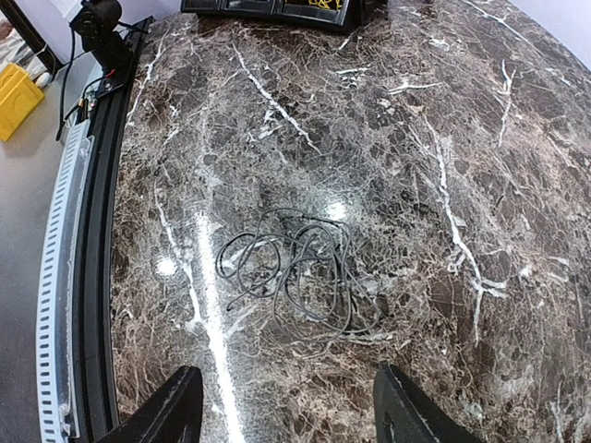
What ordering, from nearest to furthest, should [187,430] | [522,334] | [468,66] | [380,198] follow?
[187,430] → [522,334] → [380,198] → [468,66]

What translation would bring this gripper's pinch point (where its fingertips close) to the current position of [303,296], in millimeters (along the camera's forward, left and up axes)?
(151, -13, -7)

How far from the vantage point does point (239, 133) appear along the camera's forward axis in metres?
0.340

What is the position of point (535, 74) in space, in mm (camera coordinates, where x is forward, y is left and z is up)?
(300, -332, 198)

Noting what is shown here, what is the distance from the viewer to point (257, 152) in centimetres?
32.1

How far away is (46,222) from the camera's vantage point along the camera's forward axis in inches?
13.80

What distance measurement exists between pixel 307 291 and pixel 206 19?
54.1 centimetres

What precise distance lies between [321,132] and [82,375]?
0.352 metres

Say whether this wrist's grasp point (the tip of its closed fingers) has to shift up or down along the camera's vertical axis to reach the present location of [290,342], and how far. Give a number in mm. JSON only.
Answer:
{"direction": "down", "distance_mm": 40}

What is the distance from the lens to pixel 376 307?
0.229m

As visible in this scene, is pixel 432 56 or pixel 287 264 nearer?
pixel 287 264

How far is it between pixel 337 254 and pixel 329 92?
19.5 cm

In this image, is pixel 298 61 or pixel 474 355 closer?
pixel 474 355

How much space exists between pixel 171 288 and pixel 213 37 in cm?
42.1

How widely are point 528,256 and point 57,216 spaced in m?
0.533

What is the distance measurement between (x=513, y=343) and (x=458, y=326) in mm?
52

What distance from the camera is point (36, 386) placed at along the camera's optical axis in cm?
24.6

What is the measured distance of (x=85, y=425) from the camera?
0.222 meters

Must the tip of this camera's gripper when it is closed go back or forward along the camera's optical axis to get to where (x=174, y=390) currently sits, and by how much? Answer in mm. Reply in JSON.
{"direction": "back", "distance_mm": 19}

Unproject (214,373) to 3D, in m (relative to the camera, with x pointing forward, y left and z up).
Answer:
(0.230, 0.058, -0.121)

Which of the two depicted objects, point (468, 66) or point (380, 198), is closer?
point (380, 198)

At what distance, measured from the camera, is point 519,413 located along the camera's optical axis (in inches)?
6.46

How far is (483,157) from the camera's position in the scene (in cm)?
26.5

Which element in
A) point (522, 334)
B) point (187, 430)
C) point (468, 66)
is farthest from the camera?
point (468, 66)

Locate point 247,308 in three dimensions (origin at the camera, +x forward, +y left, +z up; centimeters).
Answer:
(25.0, 3.2, -7.0)

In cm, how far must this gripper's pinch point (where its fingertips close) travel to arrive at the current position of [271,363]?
14.4

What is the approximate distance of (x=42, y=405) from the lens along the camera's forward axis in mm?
235
